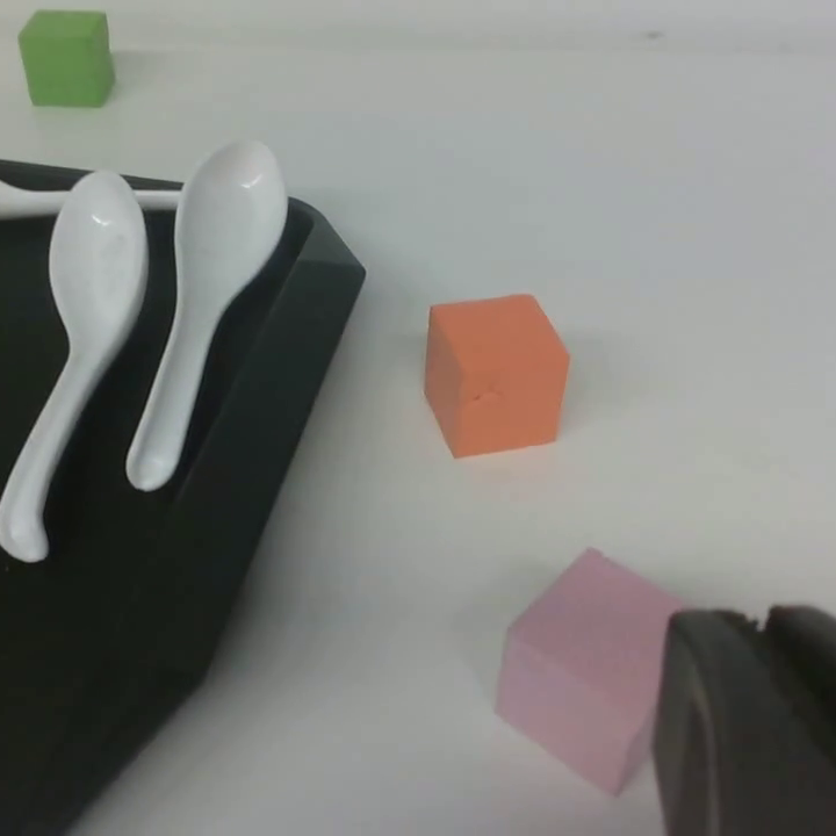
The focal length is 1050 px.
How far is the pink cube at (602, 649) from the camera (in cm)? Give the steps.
Actual size ≈ 4.6 cm
Edge pixels: (545, 746), (645, 579)
Size in the image = sqrt((645 - 545)^2 + (746 - 579)^2) = 195 px
Distance from the camera = focal length * actual size / size in the image = 1050 * 4.6 / 195 = 24.8 cm
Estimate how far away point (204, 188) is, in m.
0.393
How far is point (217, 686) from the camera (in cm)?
27.2
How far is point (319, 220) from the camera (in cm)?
41.1
